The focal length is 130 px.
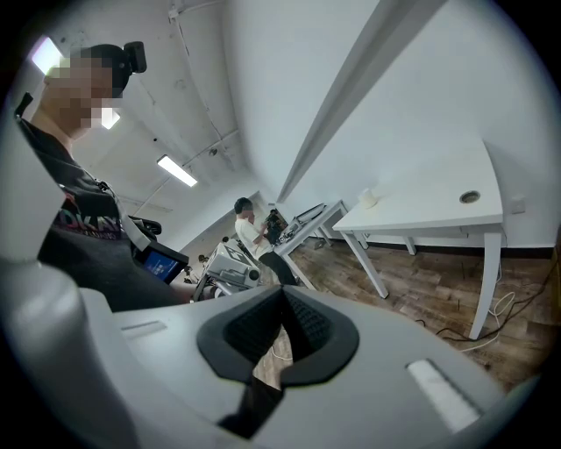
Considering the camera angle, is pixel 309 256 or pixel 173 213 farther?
pixel 173 213

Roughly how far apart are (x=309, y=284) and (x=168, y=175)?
128.52 inches

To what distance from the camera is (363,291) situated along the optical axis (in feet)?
3.363

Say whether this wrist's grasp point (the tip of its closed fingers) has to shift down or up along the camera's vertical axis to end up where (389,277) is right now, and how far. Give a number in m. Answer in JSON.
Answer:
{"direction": "down", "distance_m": 0.443}

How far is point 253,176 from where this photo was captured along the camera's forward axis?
3.833m

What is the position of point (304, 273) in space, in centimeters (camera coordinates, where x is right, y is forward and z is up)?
(35.7, 214.1, -88.5)

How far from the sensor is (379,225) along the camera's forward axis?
45.6 centimetres

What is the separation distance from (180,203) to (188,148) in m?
2.049

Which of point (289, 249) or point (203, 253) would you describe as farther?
point (203, 253)

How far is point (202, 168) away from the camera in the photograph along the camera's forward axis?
287.2 centimetres

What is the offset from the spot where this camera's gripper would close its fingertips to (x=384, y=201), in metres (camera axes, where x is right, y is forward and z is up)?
(0.529, 0.477, 0.156)

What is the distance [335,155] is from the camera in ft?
3.745

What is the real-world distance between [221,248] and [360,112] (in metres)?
1.095

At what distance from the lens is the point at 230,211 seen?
3688mm

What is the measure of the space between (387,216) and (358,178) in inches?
30.08

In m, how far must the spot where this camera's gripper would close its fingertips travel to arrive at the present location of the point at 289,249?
1.233

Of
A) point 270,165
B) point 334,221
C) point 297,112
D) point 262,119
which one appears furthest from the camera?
point 270,165

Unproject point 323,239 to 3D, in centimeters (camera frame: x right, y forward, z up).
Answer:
(88.0, 279.6, -40.8)

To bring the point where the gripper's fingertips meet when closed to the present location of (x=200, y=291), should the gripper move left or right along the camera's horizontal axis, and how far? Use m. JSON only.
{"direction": "left", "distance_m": 0.128}

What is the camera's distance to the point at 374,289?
37.30 inches

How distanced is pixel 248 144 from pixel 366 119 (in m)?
2.395

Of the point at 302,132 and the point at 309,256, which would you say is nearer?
the point at 302,132

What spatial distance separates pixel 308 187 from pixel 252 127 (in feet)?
4.275

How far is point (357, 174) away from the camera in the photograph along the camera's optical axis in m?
1.061

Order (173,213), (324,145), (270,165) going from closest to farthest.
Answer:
(324,145) → (270,165) → (173,213)

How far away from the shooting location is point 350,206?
1427 mm

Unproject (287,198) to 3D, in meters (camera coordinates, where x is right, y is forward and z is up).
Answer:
(0.083, 3.151, 0.546)
